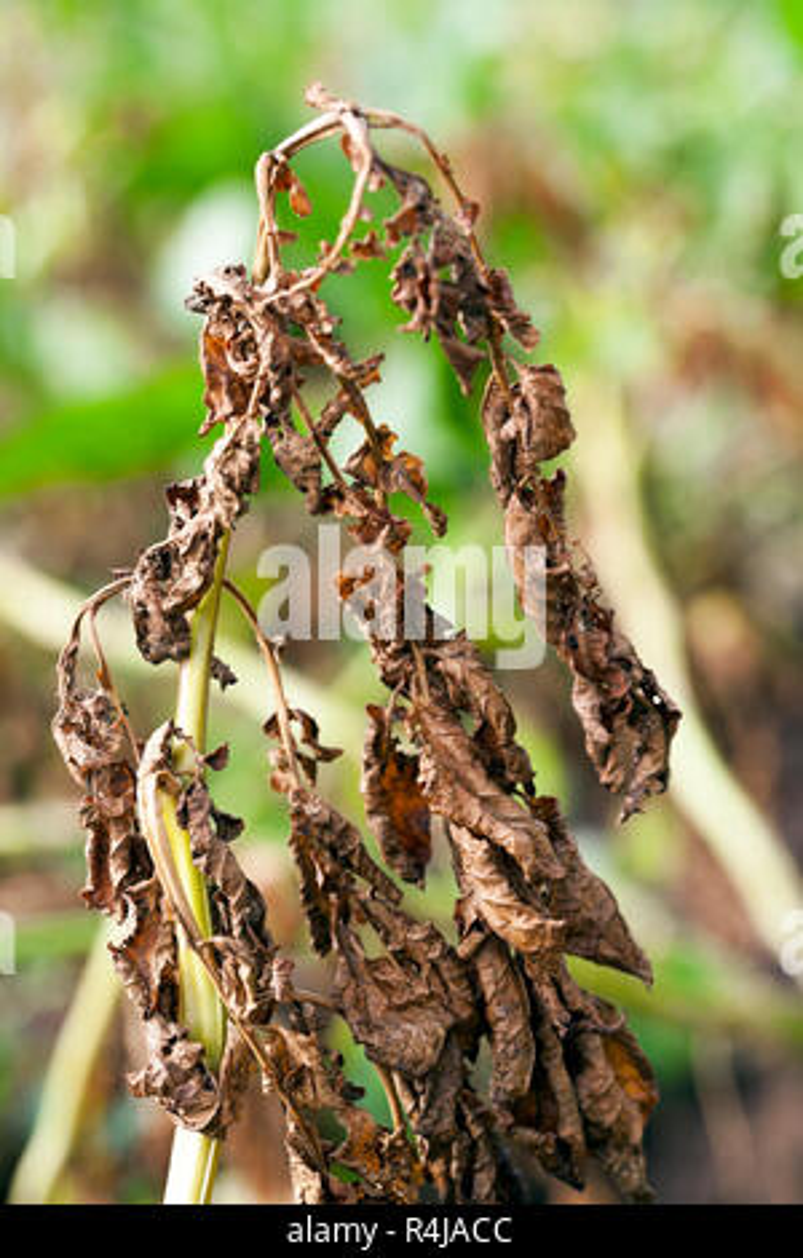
Prompt: The green stem @ 194,972 is how far from the camera? Give it in mm.
Response: 512 mm

